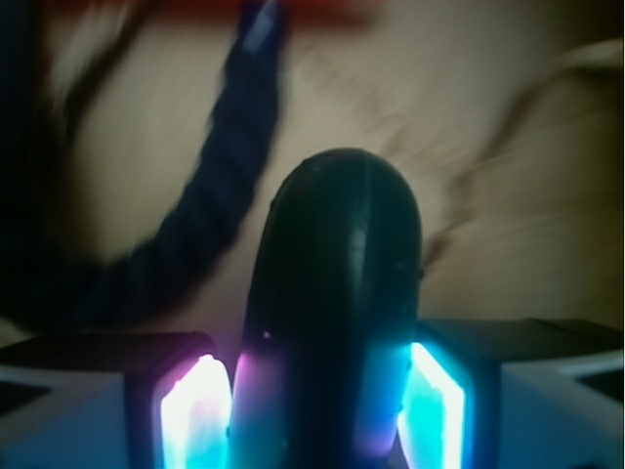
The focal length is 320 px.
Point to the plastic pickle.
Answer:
(337, 294)

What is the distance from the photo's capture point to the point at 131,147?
95mm

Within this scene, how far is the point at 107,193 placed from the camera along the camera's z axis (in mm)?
93

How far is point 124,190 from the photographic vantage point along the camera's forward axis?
9.4 cm

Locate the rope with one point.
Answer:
[210,209]

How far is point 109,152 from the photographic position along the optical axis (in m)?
0.093

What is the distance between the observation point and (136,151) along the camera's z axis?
0.095 meters

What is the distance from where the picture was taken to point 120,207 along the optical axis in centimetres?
9.4
